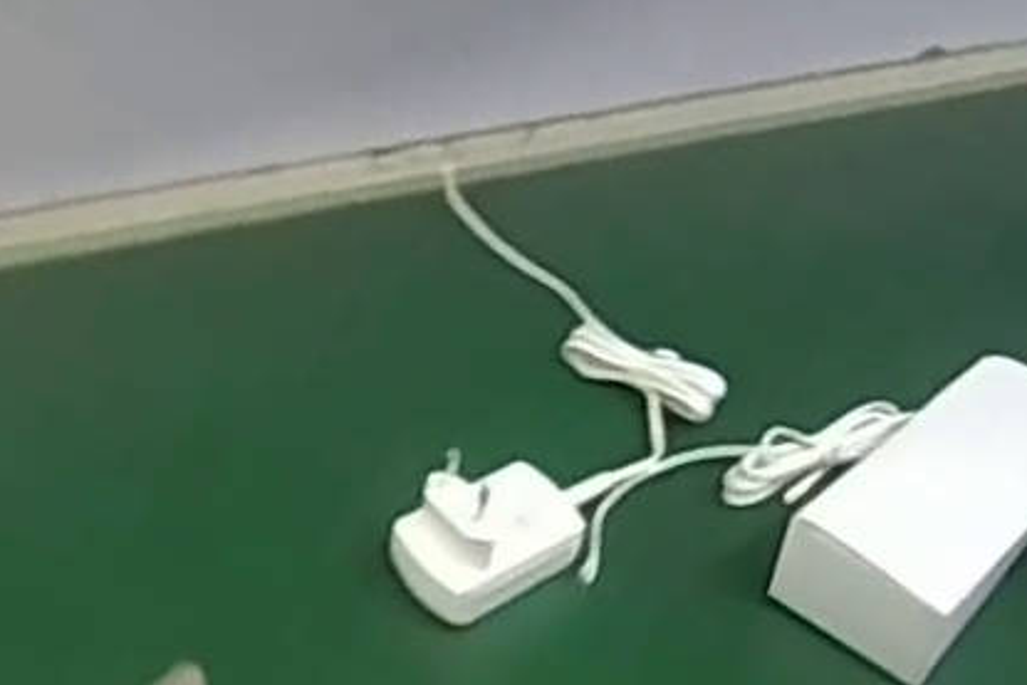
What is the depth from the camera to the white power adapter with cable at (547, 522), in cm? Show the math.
Edges: (442, 169), (910, 420)
True size parallel to the image plane ≈ 21.3 cm
Apparent size = √((910 - 442)² + (420 - 169)²) = 531 px
Focal length ≈ 1570 px
Depth = focal length × true size / apparent size = 1570 × 21.3 / 531 = 63.0 cm
